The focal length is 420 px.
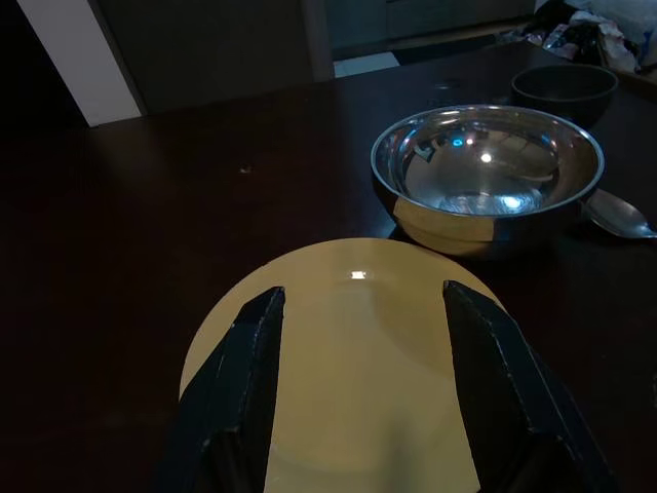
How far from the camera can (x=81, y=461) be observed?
242mm

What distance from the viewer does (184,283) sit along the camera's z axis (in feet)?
1.136

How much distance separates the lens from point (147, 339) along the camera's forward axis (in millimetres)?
304

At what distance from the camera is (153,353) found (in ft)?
0.960

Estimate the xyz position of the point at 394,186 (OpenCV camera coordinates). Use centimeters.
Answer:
(4.8, -4.5, 32.7)

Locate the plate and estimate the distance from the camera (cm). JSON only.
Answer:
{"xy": [349, 338], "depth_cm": 28.3}

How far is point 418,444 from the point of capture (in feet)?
0.716

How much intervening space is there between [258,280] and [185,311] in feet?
0.203

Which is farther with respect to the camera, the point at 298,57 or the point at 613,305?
the point at 298,57

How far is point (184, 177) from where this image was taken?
0.495 meters

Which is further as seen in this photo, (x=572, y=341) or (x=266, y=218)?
(x=266, y=218)

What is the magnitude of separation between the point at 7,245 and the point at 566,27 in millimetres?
1499

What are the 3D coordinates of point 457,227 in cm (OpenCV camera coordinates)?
(8.1, -1.0, 27.1)

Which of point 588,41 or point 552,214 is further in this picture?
point 588,41

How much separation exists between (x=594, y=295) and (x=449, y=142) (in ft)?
0.546

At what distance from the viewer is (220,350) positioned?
8.1 cm

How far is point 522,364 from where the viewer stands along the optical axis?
0.073 metres

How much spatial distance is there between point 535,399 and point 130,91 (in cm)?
114.4
